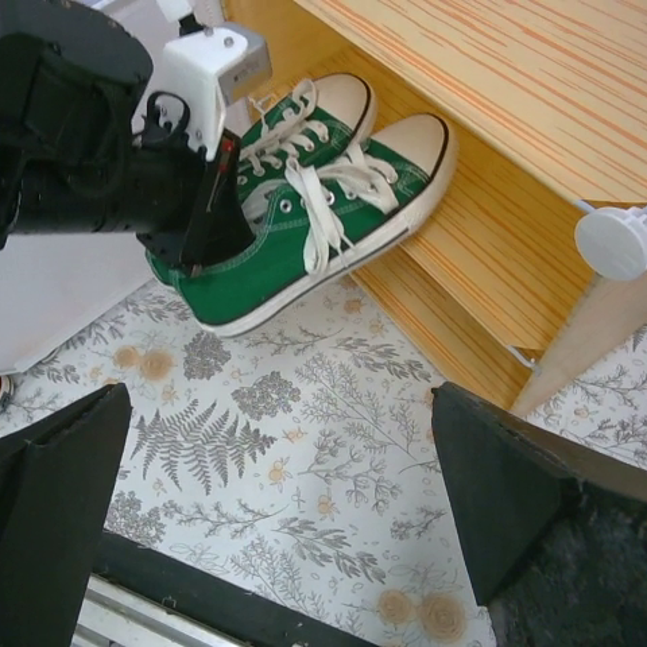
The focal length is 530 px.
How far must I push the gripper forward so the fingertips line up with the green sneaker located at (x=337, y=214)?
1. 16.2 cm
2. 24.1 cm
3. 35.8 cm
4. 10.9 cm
2

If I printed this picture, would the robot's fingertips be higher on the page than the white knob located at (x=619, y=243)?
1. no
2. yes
1

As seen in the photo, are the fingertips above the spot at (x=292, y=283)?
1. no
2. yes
1

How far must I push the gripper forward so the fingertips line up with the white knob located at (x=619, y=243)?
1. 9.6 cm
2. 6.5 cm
1

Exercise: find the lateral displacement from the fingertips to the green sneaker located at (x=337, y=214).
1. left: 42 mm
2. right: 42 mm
2

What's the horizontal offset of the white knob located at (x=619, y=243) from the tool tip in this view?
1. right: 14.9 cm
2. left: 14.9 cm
1

